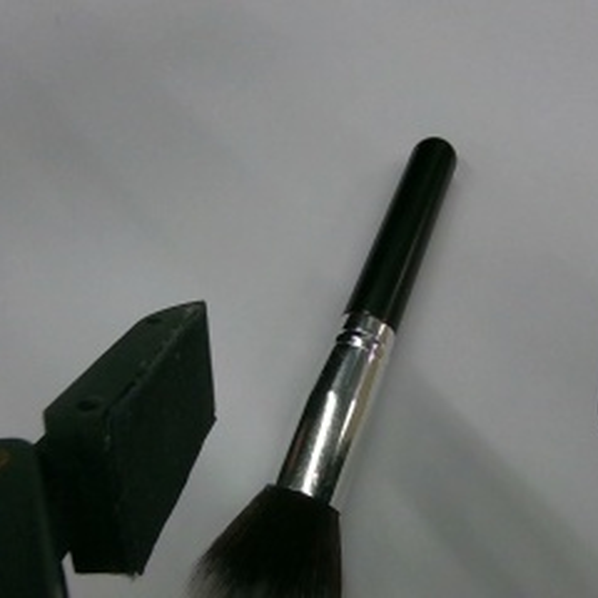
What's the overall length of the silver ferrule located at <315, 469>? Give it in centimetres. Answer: 5.0 centimetres
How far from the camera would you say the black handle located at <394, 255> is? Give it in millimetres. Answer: 164 millimetres
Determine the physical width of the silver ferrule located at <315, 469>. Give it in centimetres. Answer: 1.6 centimetres
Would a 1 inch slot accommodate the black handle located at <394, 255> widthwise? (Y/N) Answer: Y
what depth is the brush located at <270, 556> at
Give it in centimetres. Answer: 11.5 centimetres
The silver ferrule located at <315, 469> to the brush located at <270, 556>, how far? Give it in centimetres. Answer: 2.2 centimetres
